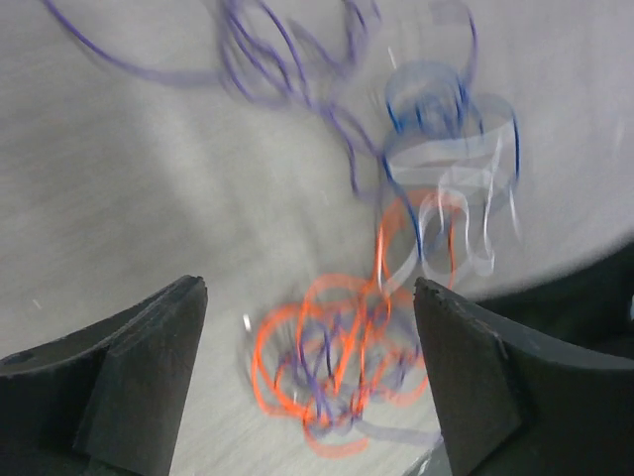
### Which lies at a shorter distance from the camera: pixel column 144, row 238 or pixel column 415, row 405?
pixel column 144, row 238

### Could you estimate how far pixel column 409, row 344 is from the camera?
27.6 cm

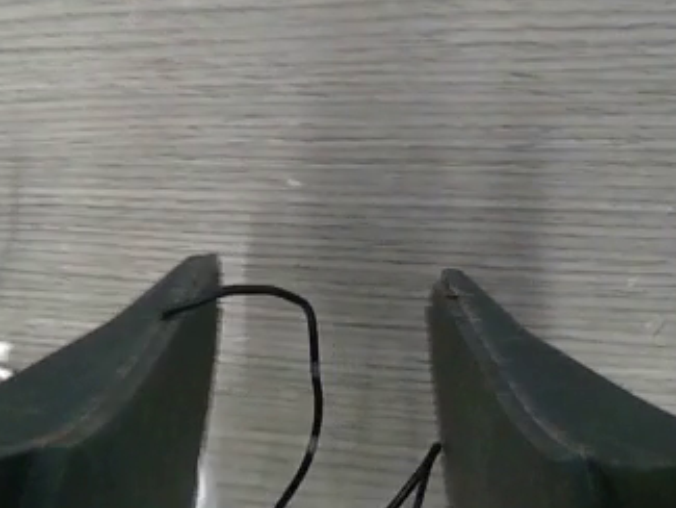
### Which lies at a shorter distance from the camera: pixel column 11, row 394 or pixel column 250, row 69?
pixel column 11, row 394

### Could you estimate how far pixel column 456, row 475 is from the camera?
12.2 cm

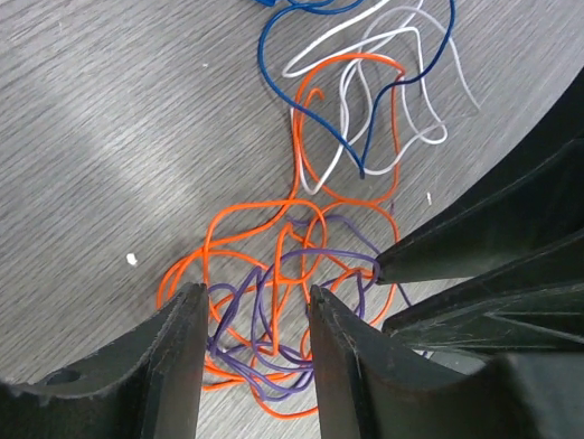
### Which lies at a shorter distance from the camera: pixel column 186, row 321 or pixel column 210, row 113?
pixel column 186, row 321

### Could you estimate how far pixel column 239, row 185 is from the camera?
19.1 cm

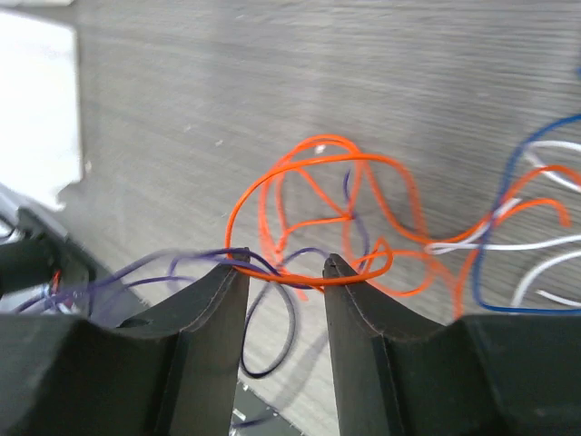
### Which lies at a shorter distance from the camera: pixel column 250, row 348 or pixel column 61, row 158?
pixel column 250, row 348

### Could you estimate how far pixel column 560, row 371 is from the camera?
3.1 cm

